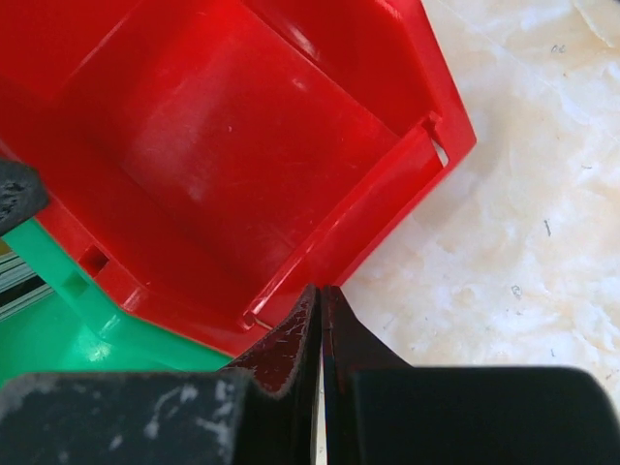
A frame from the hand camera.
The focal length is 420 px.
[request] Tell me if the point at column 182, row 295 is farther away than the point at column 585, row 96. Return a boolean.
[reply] false
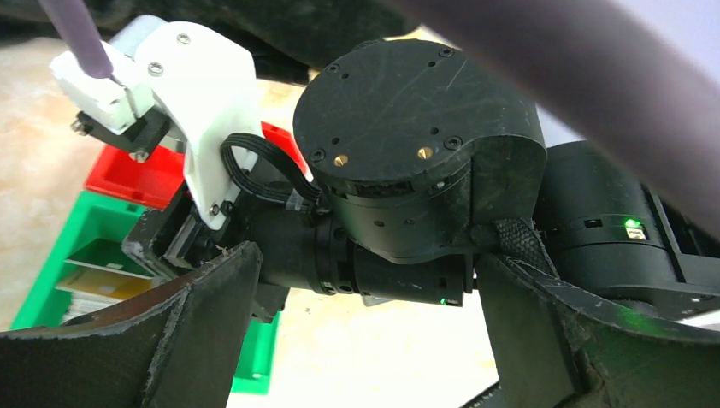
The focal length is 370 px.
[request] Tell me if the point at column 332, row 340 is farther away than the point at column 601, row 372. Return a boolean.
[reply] true
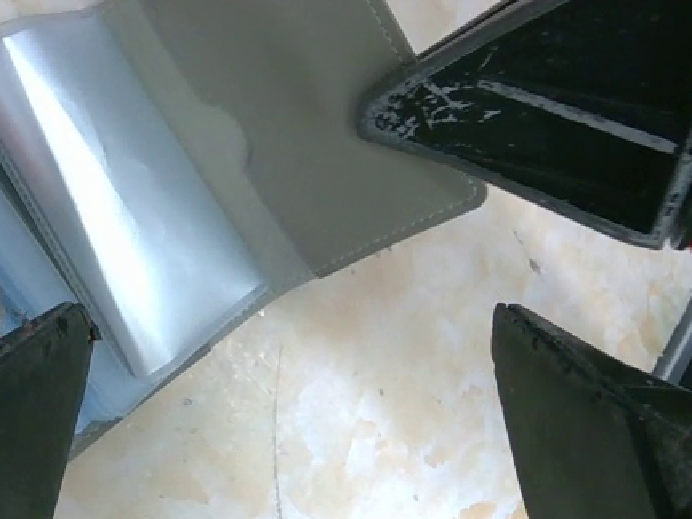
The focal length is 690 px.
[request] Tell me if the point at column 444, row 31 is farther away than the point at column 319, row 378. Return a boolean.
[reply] true
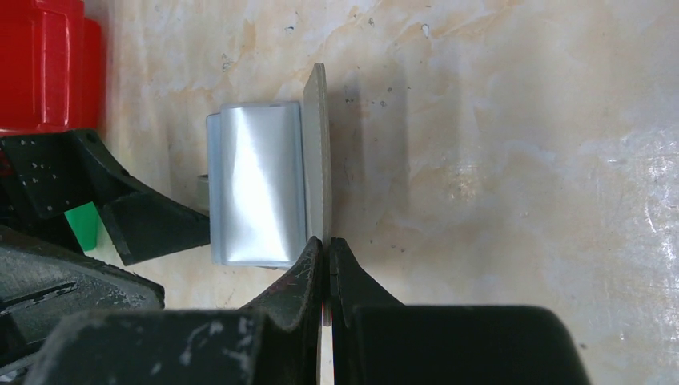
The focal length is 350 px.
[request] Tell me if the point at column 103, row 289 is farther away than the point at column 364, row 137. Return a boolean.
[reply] false
